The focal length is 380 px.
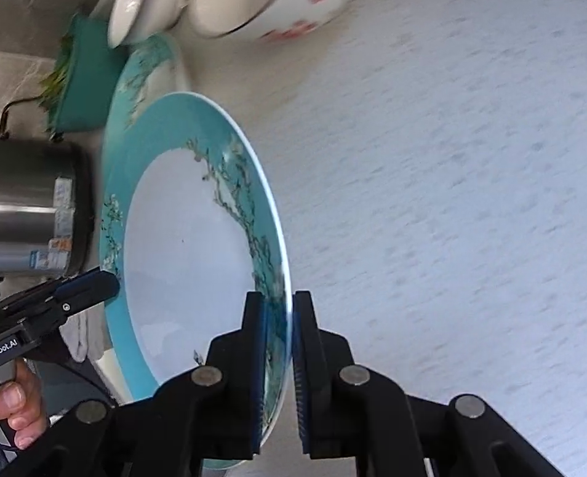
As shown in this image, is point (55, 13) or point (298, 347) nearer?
point (298, 347)

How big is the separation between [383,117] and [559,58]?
8.8cm

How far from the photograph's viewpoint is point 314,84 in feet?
0.661

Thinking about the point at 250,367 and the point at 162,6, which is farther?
the point at 162,6

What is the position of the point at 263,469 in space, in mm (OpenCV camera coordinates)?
(-21, 177, 249)

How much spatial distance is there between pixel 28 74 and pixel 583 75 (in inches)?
34.06

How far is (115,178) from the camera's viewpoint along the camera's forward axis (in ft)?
0.764

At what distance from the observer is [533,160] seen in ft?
0.393

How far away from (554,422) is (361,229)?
13.2 centimetres

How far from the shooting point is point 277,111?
225mm

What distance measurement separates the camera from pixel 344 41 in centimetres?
18.4

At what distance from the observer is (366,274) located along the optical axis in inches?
7.26

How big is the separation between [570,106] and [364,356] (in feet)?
0.491

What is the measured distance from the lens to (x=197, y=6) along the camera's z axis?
185mm

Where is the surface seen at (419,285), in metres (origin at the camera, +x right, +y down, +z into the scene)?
(0.057, 0.022, 0.164)

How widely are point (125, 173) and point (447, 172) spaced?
0.630ft

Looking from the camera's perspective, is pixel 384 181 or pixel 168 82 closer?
pixel 384 181

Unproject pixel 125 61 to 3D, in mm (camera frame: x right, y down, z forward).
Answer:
(-237, -248, 453)

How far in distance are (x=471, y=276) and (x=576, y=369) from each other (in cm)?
6.3

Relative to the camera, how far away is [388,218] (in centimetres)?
17.3

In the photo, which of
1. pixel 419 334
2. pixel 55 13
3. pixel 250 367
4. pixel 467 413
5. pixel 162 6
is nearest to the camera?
pixel 467 413

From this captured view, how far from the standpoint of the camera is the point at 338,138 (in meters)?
0.192

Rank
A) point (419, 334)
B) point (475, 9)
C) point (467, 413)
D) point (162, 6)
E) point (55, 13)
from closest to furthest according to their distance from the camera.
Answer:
point (467, 413)
point (475, 9)
point (419, 334)
point (162, 6)
point (55, 13)
